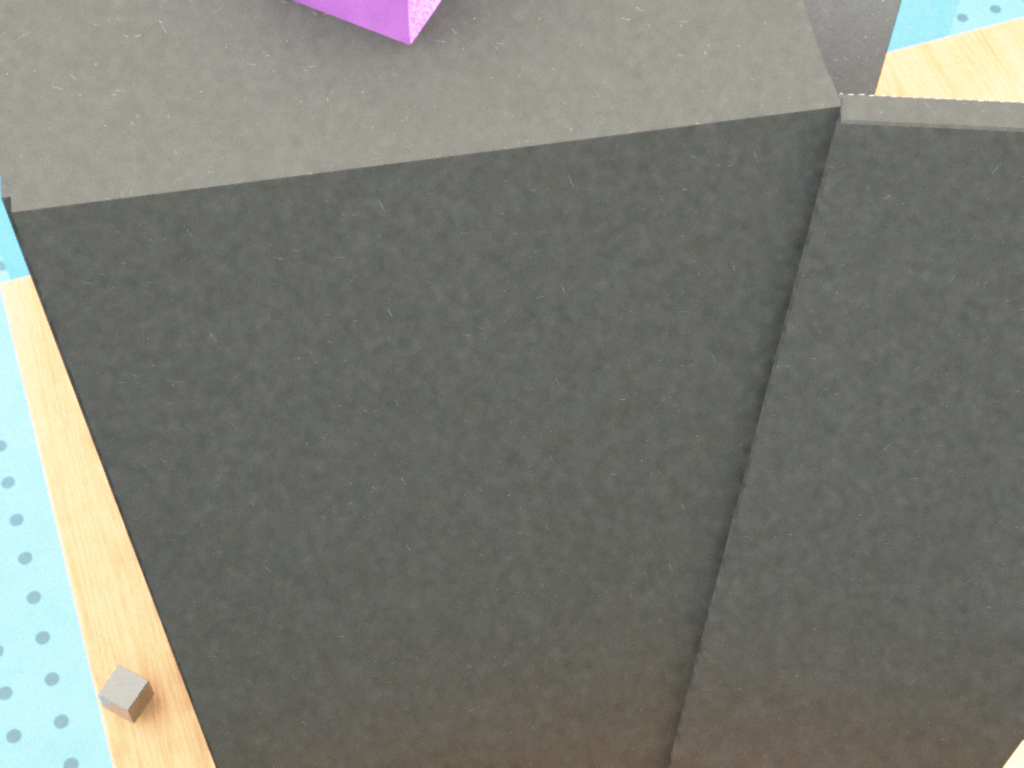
**Question:** How much farther away does the block @ (126, 694) sit than point (327, 340)? Use a full sentence.
**Answer:** Depth-wise, the block @ (126, 694) exceeds point (327, 340) by 53.0 cm.

**Question:** Calculate the distance from point (372, 535) to the block @ (126, 694). Use a full sentence.
**Answer:** The segment joining point (372, 535) and the block @ (126, 694) has a length of 45.2 cm.

**Question:** nearer the camera? point (750, 754) or point (725, 511)
Use a full sentence.
**Answer:** Between point (750, 754) and point (725, 511), the one that comes first in depth is point (725, 511).

**Question:** How much distance separates the camera from point (78, 280)? Use a full sentence.
**Answer:** From the viewpoint of this photo, point (78, 280) is 65.0 cm away.

**Question:** What distance is there between point (750, 754) and point (725, 511)? Use a full sentence.
**Answer:** Taking depth into account, point (750, 754) and point (725, 511) are 34.0 cm apart.

**Question:** distance camera point (910, 718)
Use a full sentence.
**Answer:** From where the picture was taken, point (910, 718) is about 112.2 cm away.

